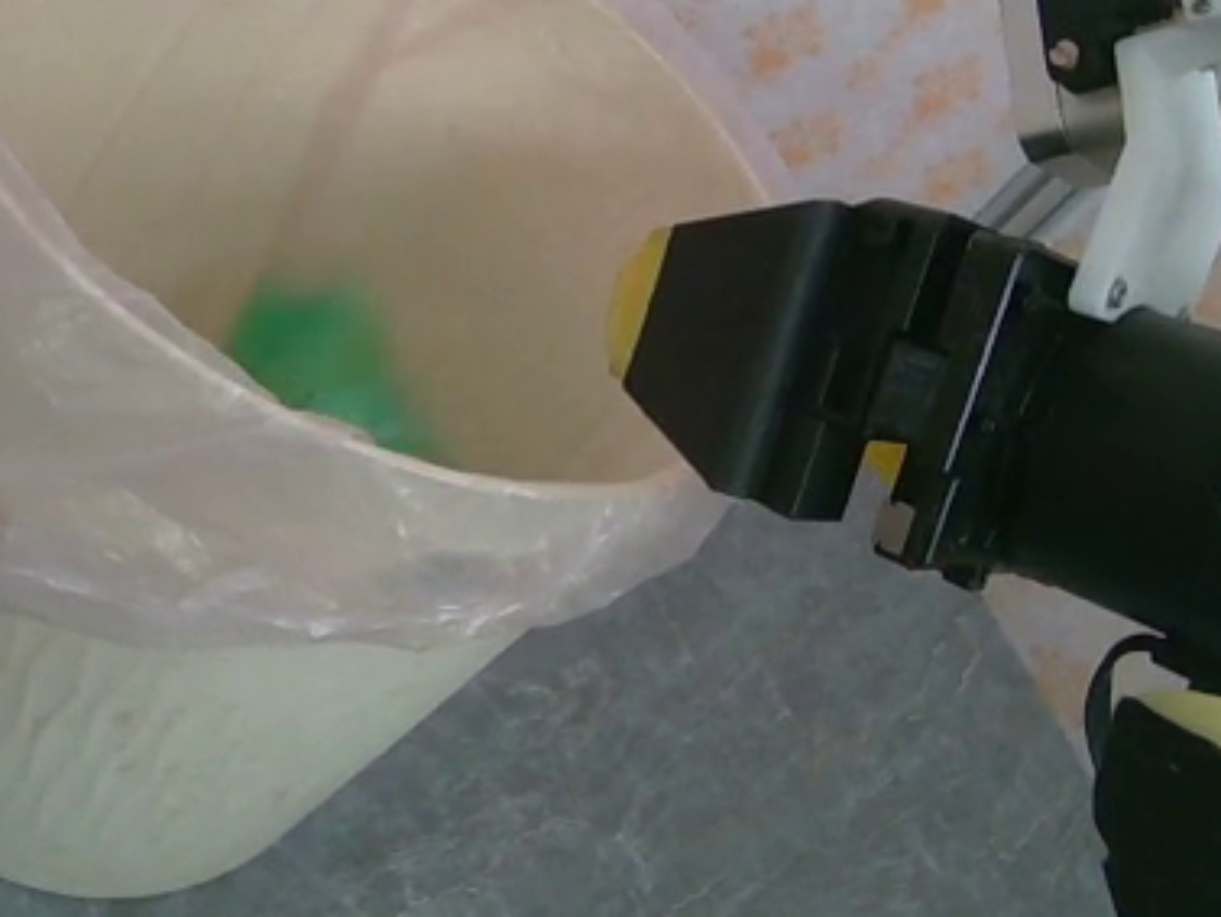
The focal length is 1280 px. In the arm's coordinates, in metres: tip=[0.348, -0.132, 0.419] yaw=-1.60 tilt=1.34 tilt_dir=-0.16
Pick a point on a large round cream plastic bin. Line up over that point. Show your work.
Large round cream plastic bin: at (519, 150)
Spot straight below the gripper: below the picture
Gap right in the picture ≈ 0.109 m
Gap up in the picture ≈ 0.355 m
Picture right, in the arm's axes = (cos(yaw), sin(yaw)) = (cos(-1.60), sin(-1.60)) = (-0.029, -1.000)
Picture up, in the arm's axes = (-sin(yaw), cos(yaw)) = (1.000, -0.029)
Move = gap right * picture right + gap up * picture up = 0.109 * (-0.029, -1.000) + 0.355 * (1.000, -0.029) = (0.352, -0.119) m
Target = tip + move = (0.348, -0.132) + (0.352, -0.119) = (0.700, -0.251) m
Distance to move = sqrt(0.352^2 + (-0.119)^2) = 0.372 m
Lined up before the move (within 0.02 m)? 0.372 >= 0.02, so no
